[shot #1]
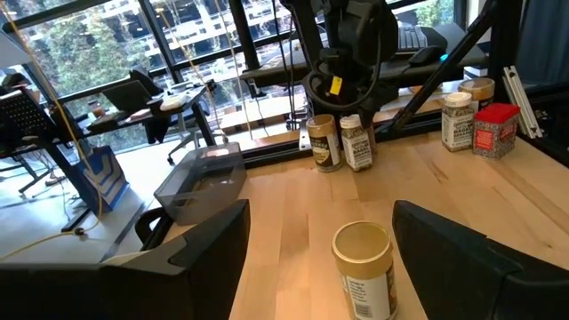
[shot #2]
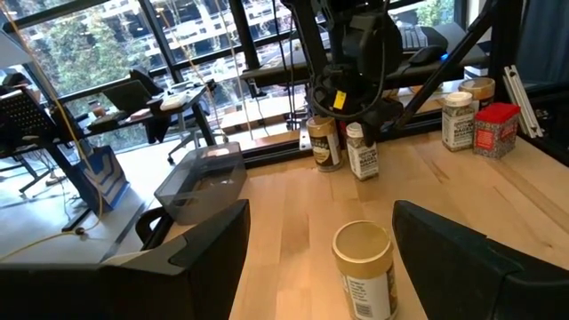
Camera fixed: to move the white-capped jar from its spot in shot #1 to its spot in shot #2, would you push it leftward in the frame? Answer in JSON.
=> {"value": "no"}
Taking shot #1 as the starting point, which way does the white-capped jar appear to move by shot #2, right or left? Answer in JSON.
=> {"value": "right"}
